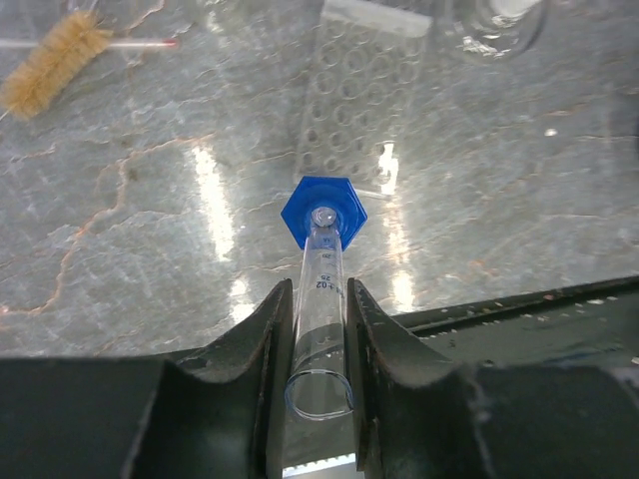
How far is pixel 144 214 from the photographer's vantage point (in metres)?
0.318

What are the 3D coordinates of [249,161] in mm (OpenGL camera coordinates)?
(-61, 64, -317)

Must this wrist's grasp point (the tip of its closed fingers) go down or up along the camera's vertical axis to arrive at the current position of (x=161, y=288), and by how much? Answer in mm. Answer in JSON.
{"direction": "down", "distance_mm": 23}

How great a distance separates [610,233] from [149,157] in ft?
1.382

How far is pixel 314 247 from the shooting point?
0.202 meters

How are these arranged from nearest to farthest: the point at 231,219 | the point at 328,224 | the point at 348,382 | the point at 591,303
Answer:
the point at 348,382
the point at 328,224
the point at 231,219
the point at 591,303

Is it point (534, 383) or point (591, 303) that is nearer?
point (534, 383)

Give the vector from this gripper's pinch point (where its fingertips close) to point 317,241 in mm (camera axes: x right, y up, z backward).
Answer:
(-3, 18, -60)

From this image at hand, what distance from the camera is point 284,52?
299mm

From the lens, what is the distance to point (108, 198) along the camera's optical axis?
31.1 cm

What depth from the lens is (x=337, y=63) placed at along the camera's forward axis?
0.302 m

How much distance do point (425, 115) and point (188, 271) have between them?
0.239 meters

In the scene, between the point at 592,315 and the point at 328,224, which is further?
the point at 592,315

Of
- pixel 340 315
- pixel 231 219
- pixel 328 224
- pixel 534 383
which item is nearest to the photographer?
pixel 534 383

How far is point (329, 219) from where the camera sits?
0.832 ft

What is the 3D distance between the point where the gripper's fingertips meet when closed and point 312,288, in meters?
0.011

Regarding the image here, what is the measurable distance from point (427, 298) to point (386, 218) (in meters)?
0.089

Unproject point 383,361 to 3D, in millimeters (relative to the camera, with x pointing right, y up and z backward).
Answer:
(11, -23, -76)

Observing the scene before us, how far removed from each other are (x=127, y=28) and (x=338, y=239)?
226mm

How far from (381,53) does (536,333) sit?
11.98 inches

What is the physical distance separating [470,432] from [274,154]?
301mm

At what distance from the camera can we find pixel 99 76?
28.8cm

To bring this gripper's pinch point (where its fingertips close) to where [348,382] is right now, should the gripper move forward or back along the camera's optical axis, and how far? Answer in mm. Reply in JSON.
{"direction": "back", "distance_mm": 32}

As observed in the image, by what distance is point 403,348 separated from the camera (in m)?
0.084

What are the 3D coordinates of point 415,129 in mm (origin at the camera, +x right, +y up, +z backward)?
(75, 93, -325)

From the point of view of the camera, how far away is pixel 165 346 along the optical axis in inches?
13.79

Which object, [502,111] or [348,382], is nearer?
[348,382]
